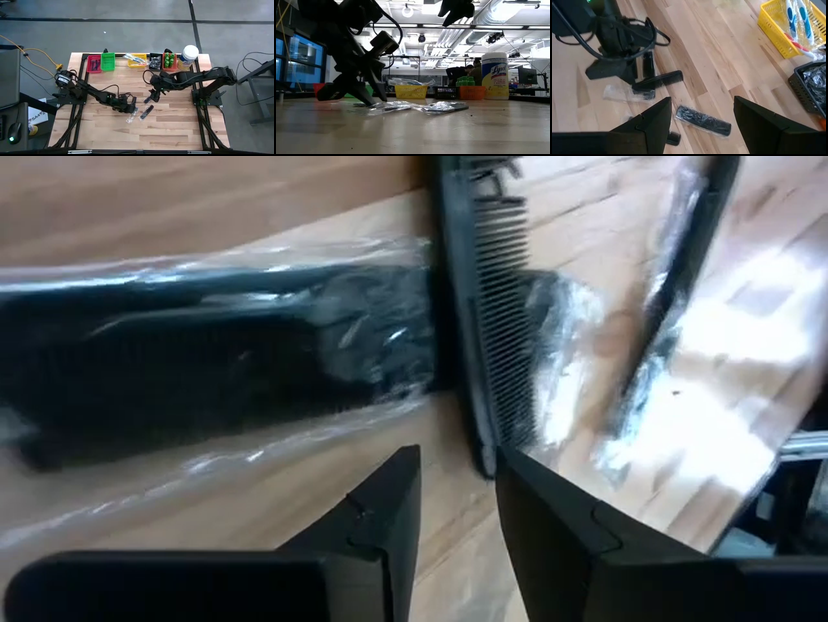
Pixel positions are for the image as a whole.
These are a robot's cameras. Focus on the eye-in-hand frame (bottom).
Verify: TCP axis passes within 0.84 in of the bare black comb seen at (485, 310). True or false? false
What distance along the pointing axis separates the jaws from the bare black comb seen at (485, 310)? 0.006 m
